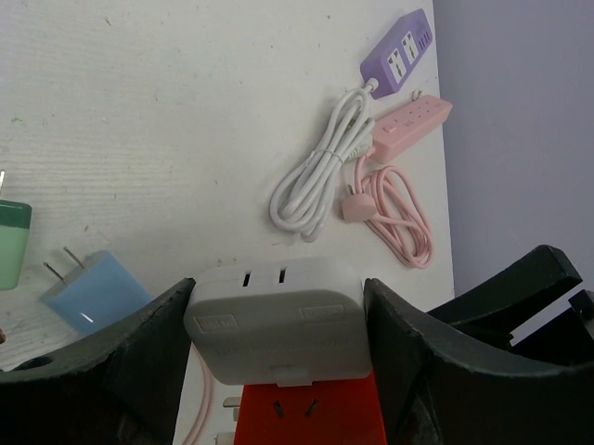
Operator: How much distance separates the camera from pixel (x=436, y=252)?
Robot: 58.5 cm
Operator: What's the z-distance of pixel (x=214, y=412) from the camera?
Robot: 28.9 cm
Operator: Pixel (x=323, y=217) and pixel (x=411, y=170): which of them is farther from the lens?
Robot: pixel (x=411, y=170)
Operator: Need depth of pixel (x=432, y=362) from the camera.
Robot: 7.7 cm
Operator: Estimate depth: pixel (x=277, y=146).
Robot: 34.2 cm
Operator: Estimate how far from the lens pixel (x=234, y=123) is.
Robot: 30.7 cm
